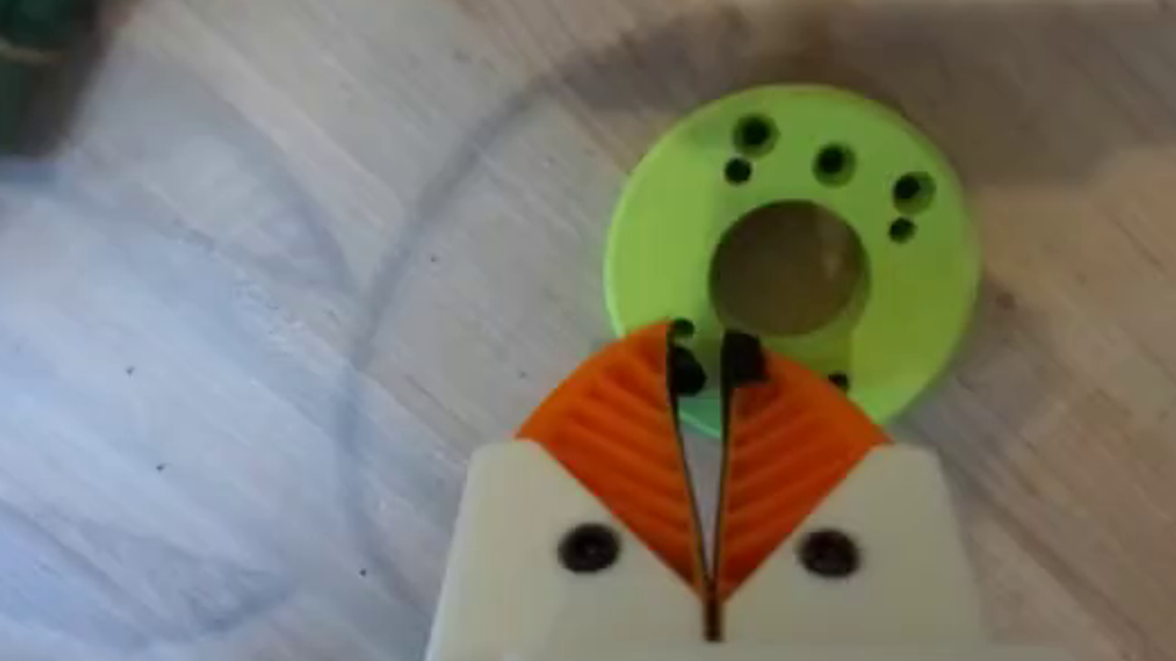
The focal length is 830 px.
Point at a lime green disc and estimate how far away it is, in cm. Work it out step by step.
Position in the image: (786, 143)
Opposite edges: (621, 197), (978, 284)
Size in pixels = sqrt((978 - 621)^2 + (284 - 197)^2) = 367 px
True size: about 9.4 cm
Distance = focal length * true size / size in pixels = 830 * 9.4 / 367 = 21.3 cm
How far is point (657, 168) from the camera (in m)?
0.20
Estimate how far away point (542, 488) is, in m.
0.15
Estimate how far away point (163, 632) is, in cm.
25.7
